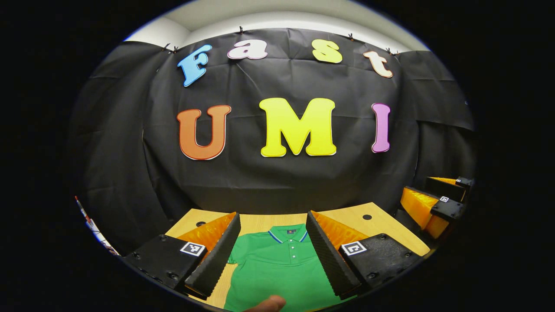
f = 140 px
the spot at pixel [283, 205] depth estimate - 67.3 cm.
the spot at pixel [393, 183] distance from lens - 57.6 cm.
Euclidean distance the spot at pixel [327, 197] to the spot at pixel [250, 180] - 40.6 cm.
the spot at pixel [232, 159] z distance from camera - 62.8 cm.
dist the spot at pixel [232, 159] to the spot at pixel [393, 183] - 89.6 cm.
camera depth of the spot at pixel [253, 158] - 62.4 cm.
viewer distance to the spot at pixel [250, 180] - 64.3 cm.
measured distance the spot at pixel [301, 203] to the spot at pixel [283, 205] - 9.2 cm.
